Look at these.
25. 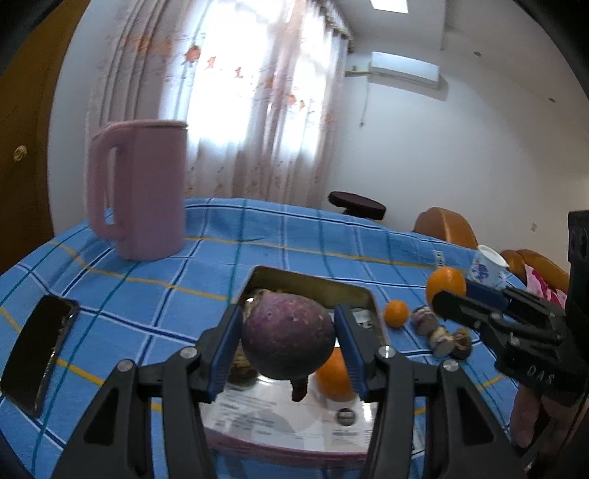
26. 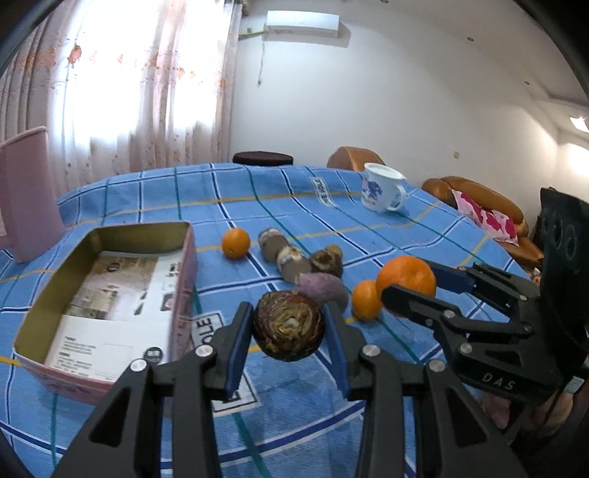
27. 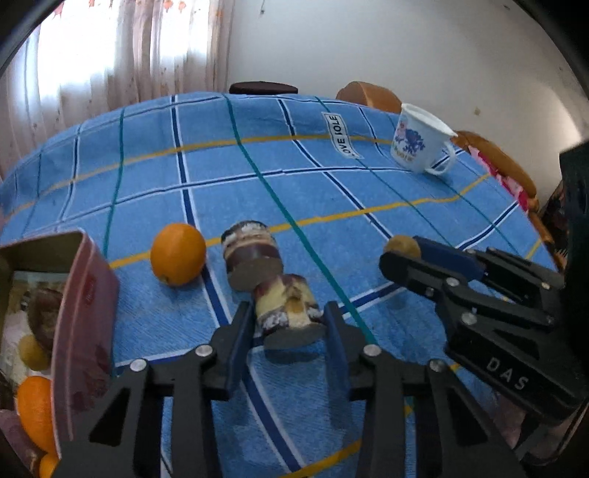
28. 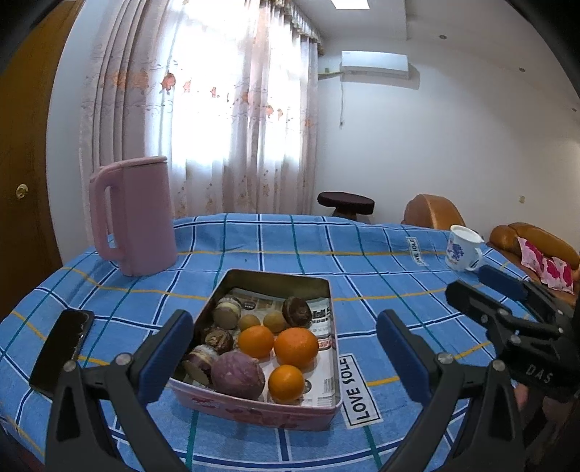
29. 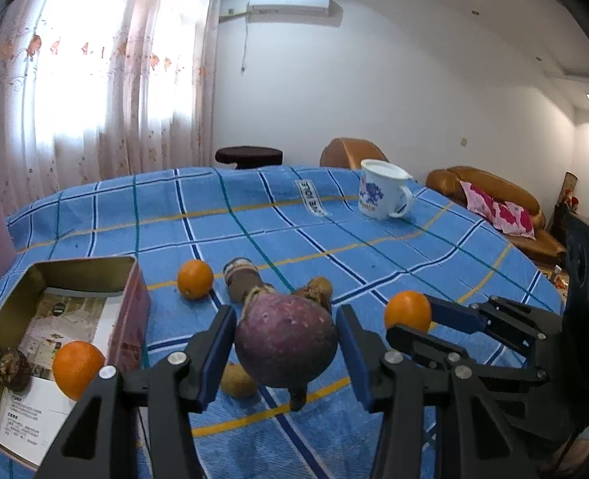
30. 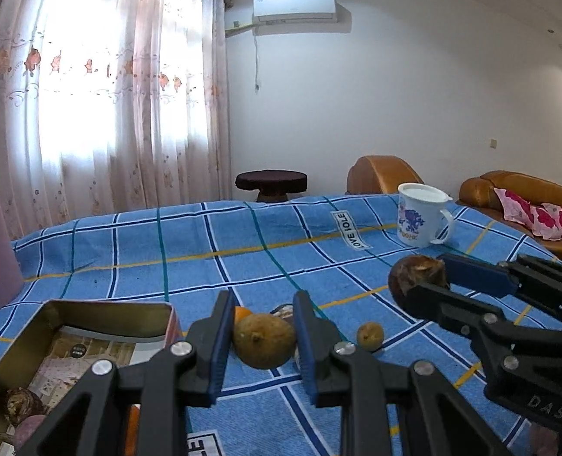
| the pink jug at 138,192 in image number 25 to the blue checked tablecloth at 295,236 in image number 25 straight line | 288 mm |
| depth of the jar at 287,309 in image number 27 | 100 mm |
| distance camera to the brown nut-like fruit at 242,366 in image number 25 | 160 mm |
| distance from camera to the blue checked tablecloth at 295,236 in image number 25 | 432 mm |
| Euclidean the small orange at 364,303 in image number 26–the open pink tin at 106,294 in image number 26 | 263 mm |
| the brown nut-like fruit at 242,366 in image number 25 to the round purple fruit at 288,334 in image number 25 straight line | 95 mm |
